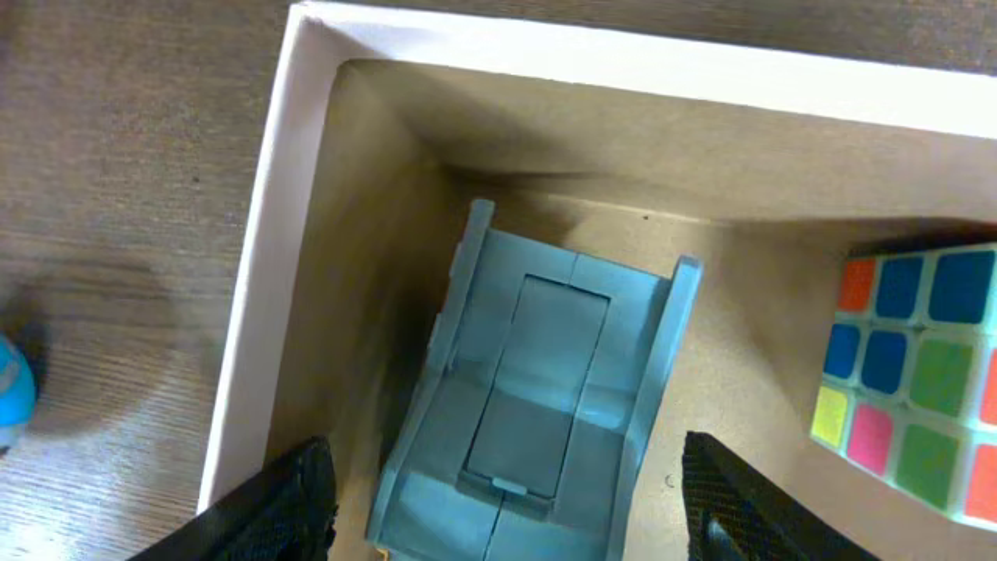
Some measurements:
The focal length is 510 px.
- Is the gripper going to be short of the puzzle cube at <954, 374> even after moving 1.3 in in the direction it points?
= No.
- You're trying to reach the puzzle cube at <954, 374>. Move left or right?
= right
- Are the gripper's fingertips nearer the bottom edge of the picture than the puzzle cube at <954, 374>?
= Yes.
